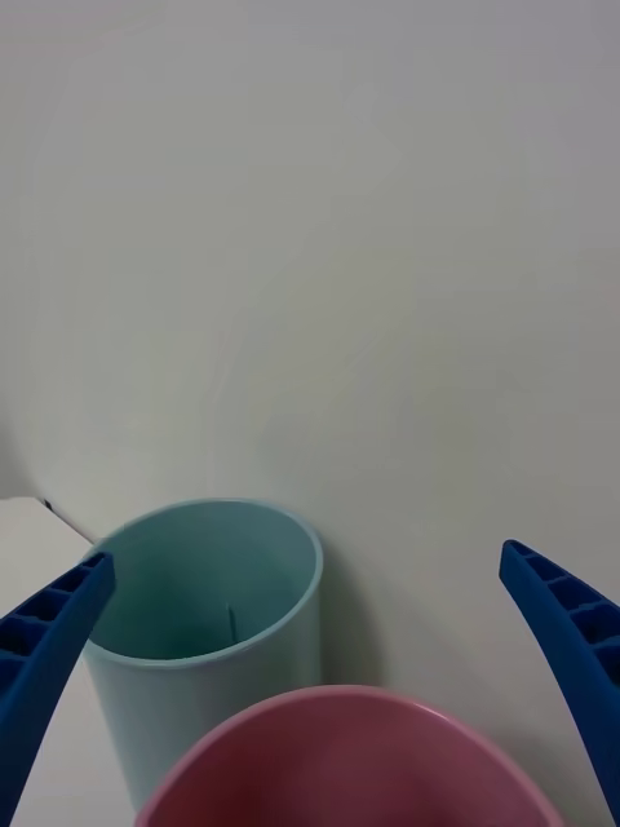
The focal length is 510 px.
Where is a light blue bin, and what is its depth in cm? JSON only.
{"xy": [194, 618], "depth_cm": 42.7}
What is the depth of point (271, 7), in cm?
26.9
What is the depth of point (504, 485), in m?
0.27
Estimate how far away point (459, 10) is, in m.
0.21
